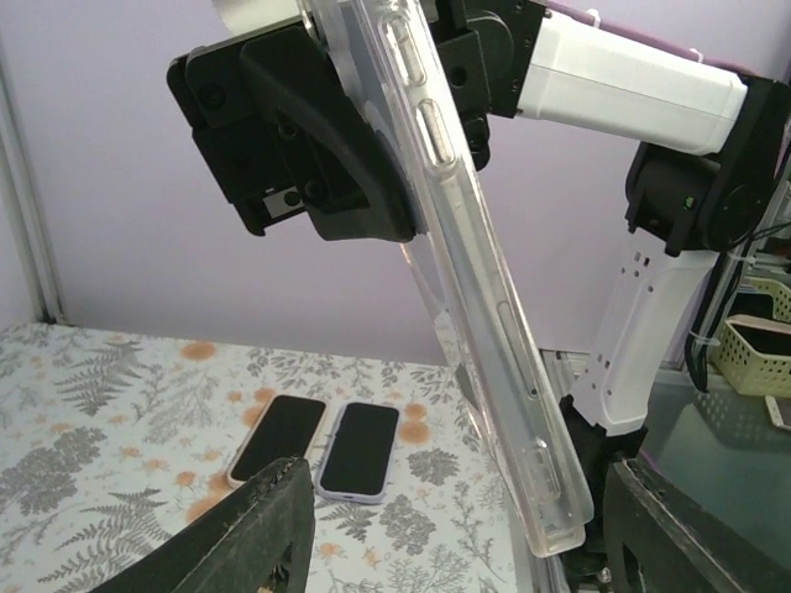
Edge to edge, how wide is the phone at 355,466 (centimetres)? No need to be exact. Just the number. 7
How far off is the yellow basket from whoever took this picture (centimetres)? No need to be exact. Just the number. 82
